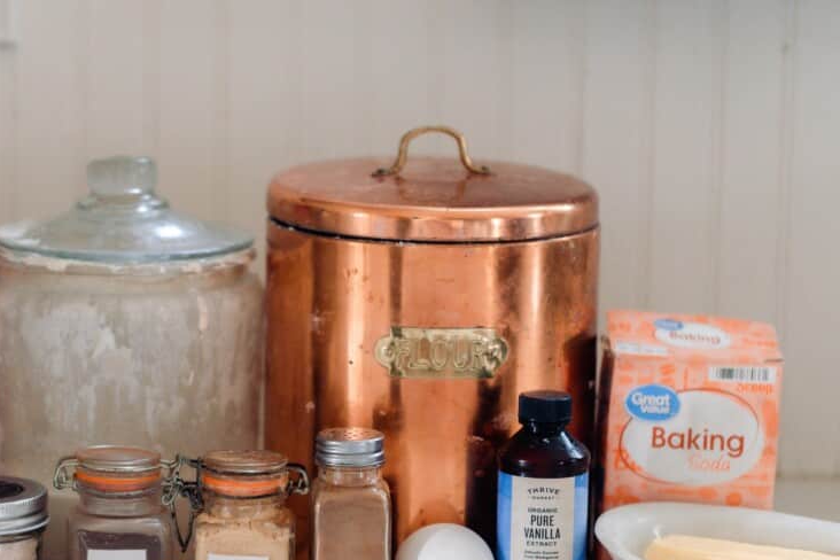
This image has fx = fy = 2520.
Let me know the depth of the vanilla extract bottle. [meters] Just the number.
1.38
what length is the copper canister lid located at column 433, row 199
[meters] Just the number.
0.18
how far away is the copper flour canister located at column 428, row 317 from the camera in this shot
[meters] Just the number.
1.40
